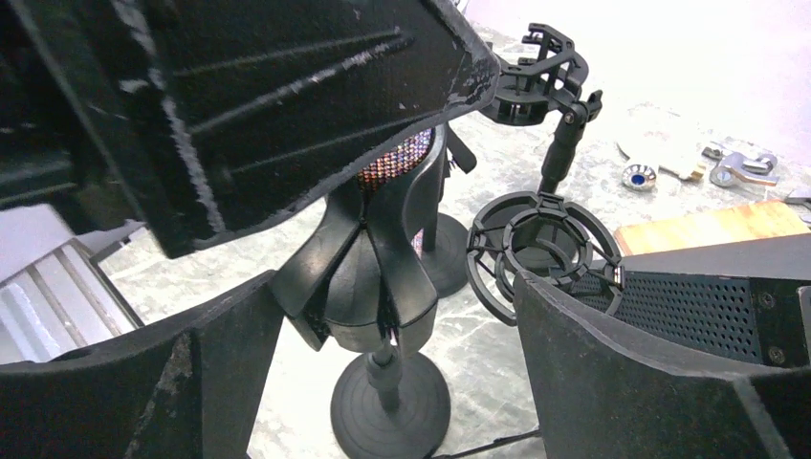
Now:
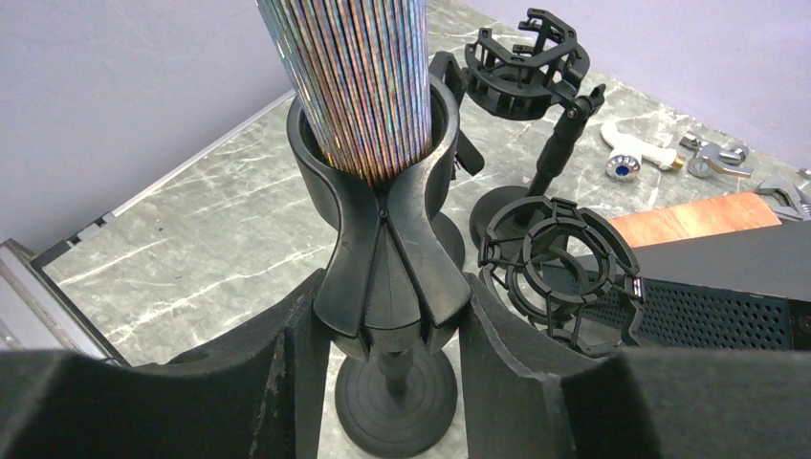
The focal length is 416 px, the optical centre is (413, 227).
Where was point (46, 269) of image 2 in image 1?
[101, 264]
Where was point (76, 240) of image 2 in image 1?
[127, 240]
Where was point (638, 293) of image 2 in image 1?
[618, 280]
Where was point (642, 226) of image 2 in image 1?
[658, 233]
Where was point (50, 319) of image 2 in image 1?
[101, 308]
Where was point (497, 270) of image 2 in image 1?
[484, 257]
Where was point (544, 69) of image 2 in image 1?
[545, 78]
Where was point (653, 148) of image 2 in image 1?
[673, 158]
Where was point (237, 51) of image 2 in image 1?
hidden
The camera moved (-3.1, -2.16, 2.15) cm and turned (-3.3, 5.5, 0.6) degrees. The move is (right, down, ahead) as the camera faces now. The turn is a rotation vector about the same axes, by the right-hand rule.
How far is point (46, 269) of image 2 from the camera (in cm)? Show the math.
Match in image 1: (101, 264)
Lens distortion: small
With the camera's turn undone = (101, 264) rotated by (3.3, -5.5, -0.6) degrees = (35, 246)
Disparity in y = 246 - 269 = -23 px
Pixels from centre = 246 - 227 = 19 px
Depth = (focal length * move down - pixels from centre * move ahead) / disparity = (416 * (-2.16) - 19 * 2.15) / (-23) = (-898.56 - 40.85) / (-23) = -939.41 / (-23) = 40.8 cm
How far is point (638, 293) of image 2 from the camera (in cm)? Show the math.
Match in image 1: (618, 280)
Lens distortion: small
With the camera's turn undone = (618, 280) rotated by (3.3, -5.5, -0.6) degrees = (570, 252)
Disparity in x = 570 - 638 = -68 px
Pixels from centre = 570 - 413 = 157 px
Depth = (focal length * move right - pixels from centre * move ahead) / disparity = (416 * (-3.1) - 157 * 2.15) / (-68) = (-1289.6 - 337.55) / (-68) = -1627.15 / (-68) = 23.9 cm
